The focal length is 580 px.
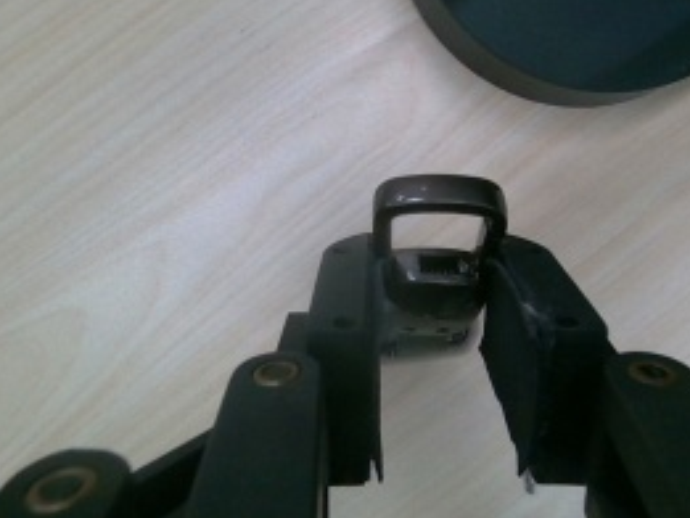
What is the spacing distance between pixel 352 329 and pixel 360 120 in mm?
162

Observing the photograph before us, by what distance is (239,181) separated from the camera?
0.230 m

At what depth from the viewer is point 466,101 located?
0.225 meters

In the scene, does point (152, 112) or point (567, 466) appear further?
point (152, 112)

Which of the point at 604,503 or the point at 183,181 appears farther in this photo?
the point at 183,181

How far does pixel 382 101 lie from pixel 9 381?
0.611 feet

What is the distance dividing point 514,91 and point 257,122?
10.2 cm

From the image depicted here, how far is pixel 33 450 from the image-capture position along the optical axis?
9.41 inches

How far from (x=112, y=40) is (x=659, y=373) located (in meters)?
0.227

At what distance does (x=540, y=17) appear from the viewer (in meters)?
0.222

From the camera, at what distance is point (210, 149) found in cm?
22.9

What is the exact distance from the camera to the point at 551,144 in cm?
22.6

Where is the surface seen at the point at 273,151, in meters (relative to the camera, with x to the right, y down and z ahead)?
(-0.028, -0.042, 0.229)

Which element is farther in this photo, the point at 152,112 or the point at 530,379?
the point at 152,112

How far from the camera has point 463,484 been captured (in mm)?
237

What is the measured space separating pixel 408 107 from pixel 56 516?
0.198 m

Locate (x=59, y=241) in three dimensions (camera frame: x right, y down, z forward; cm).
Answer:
(-11.3, -0.7, 23.3)

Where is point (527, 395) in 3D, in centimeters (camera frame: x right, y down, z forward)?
(2.6, 1.9, 8.1)

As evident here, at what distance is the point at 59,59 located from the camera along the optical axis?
22.8 centimetres

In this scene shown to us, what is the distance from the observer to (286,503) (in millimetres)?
53

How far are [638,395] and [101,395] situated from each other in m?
0.219
